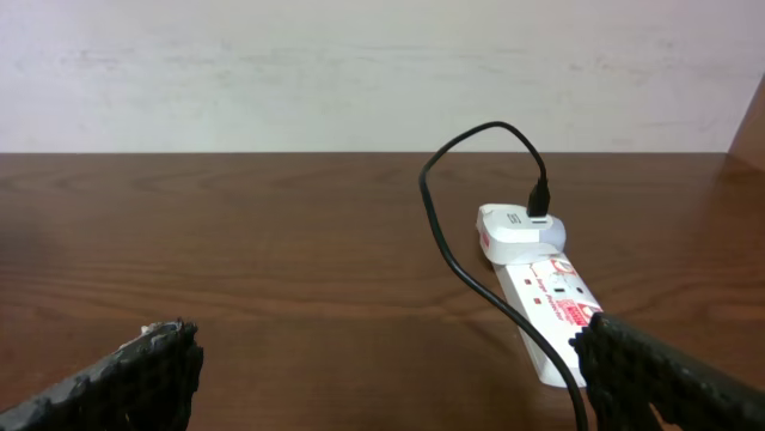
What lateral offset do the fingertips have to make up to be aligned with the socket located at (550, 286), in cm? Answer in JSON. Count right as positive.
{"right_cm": 13.6}
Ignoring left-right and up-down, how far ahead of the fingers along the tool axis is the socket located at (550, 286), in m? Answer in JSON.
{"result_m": 0.187}
